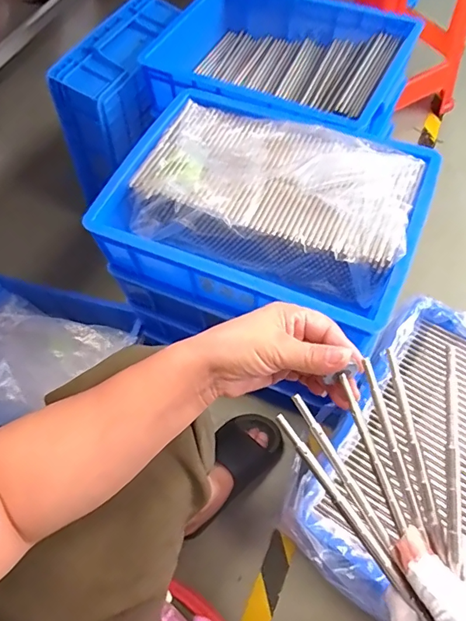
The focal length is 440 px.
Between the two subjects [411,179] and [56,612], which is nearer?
[56,612]

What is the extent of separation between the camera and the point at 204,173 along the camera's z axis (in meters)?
0.617

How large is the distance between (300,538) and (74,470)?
0.378m

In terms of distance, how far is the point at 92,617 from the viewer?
375 millimetres

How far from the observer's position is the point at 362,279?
0.567 metres

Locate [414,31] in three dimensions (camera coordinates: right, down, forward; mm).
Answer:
(303, -465, 739)

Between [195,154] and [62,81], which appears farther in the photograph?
[62,81]

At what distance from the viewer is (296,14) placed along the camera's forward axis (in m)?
0.842

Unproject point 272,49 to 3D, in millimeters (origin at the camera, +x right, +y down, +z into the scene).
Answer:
(78, -514, 874)

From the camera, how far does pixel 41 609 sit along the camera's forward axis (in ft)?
1.176

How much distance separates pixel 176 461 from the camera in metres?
0.424

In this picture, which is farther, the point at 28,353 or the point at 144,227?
the point at 28,353

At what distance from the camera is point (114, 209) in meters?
0.618

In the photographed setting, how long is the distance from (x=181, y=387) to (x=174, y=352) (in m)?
0.029

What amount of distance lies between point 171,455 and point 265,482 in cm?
43.6

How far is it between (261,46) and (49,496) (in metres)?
0.888

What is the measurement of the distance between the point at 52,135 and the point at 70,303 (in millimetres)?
613

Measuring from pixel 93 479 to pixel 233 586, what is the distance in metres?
0.505

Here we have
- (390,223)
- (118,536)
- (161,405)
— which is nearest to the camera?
(161,405)

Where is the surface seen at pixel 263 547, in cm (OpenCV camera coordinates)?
(5.2, 39.9, 74.5)

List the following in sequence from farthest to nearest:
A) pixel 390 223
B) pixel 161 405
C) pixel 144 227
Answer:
pixel 144 227 → pixel 390 223 → pixel 161 405

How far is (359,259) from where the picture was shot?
1.803ft

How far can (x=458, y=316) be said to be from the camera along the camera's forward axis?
2.302 feet
